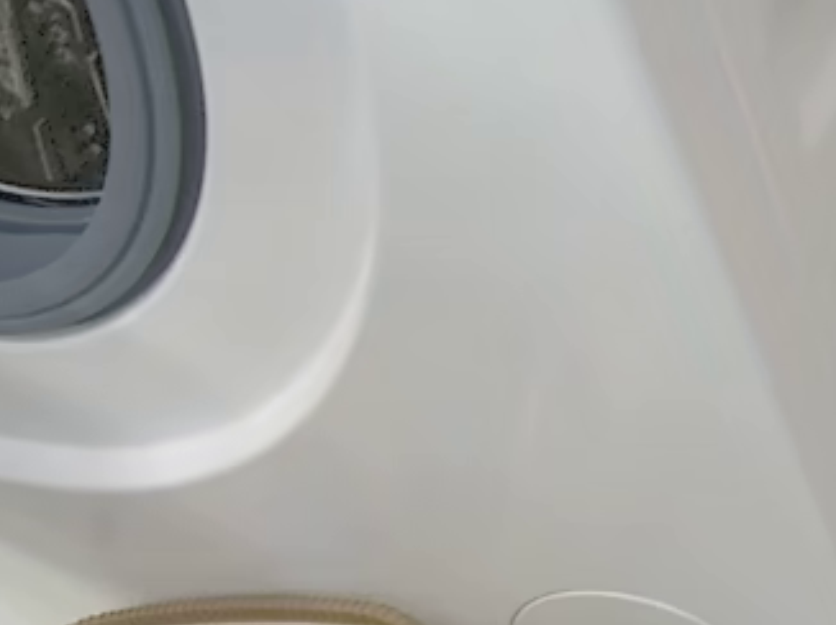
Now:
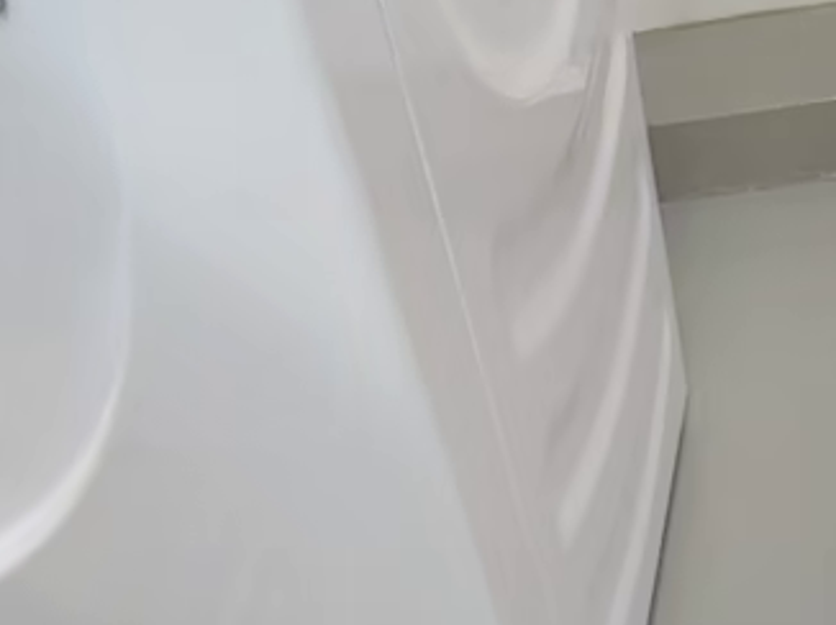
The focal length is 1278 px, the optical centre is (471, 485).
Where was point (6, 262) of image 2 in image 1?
[250, 114]
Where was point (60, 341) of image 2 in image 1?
[314, 191]
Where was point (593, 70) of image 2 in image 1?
out of view
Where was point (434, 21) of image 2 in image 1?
out of view
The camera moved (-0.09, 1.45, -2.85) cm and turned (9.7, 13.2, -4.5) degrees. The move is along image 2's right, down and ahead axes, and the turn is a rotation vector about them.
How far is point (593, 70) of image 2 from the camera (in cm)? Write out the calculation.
In image 1: out of view, so can't triangulate
Estimated depth: about 61.1 cm
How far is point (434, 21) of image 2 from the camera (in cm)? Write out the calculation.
In image 1: out of view, so can't triangulate
Estimated depth: about 40.3 cm
